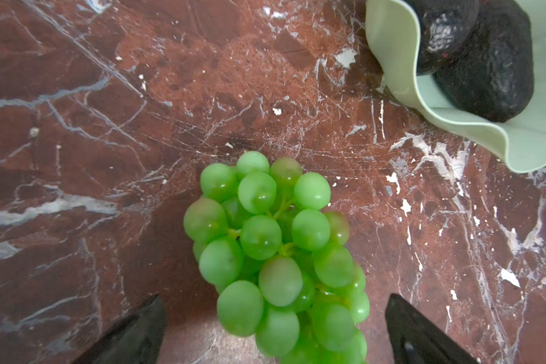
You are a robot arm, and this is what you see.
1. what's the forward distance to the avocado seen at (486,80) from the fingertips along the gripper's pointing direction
12.3 cm
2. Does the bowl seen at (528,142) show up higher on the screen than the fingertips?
yes
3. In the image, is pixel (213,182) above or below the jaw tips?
above
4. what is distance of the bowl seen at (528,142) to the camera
15.7 cm
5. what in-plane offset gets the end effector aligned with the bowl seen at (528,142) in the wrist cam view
right by 17.9 cm, up by 3.9 cm
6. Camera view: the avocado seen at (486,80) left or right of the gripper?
right
